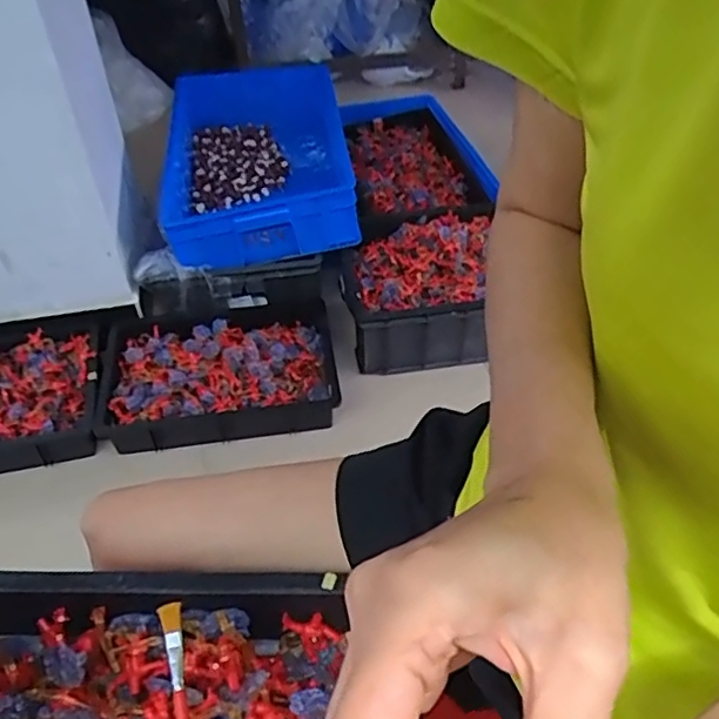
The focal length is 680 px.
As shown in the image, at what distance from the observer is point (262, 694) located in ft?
1.486

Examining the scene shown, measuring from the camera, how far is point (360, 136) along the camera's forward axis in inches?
74.20

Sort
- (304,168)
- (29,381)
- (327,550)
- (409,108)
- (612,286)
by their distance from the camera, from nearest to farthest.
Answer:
(612,286) → (327,550) → (29,381) → (304,168) → (409,108)

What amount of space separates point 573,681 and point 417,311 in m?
1.224

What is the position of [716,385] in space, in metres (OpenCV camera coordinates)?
(0.122, 0.009, 0.232)

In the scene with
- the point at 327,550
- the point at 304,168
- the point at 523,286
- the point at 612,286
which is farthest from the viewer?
the point at 304,168

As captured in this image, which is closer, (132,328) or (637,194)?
(637,194)

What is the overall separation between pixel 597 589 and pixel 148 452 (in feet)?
4.084

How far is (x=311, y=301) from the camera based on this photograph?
1529 mm

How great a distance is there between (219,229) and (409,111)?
919 millimetres

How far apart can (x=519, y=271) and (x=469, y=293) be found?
1.055 metres

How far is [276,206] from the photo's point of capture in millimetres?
1412

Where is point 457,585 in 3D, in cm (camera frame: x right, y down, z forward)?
(2.4, 5.5, 16.5)

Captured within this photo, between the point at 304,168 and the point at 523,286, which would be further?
the point at 304,168

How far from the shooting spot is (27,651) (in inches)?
21.38

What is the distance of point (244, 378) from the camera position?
135.1 centimetres

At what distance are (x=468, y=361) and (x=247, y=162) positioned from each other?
0.856 meters

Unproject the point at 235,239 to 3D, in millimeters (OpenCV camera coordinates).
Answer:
(-263, -256, 1434)

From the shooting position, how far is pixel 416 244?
4.863 ft

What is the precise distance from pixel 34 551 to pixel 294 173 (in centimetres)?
104.4

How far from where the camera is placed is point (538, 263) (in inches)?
12.70

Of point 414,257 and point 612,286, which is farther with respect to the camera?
point 414,257

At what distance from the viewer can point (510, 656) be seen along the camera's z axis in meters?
0.173
